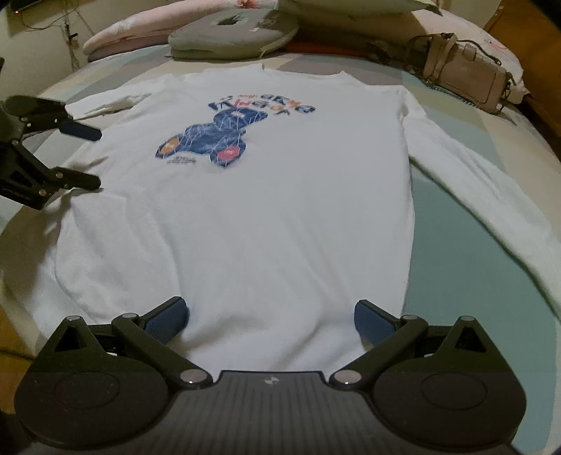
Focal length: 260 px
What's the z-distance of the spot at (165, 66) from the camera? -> Approximately 501 millimeters.
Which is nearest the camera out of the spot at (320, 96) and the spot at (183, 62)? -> Pretty sure it's the spot at (320, 96).
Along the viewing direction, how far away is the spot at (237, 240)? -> 173 millimeters or so.
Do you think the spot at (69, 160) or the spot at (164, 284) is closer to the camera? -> The spot at (164, 284).
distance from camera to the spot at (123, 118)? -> About 313 millimeters.
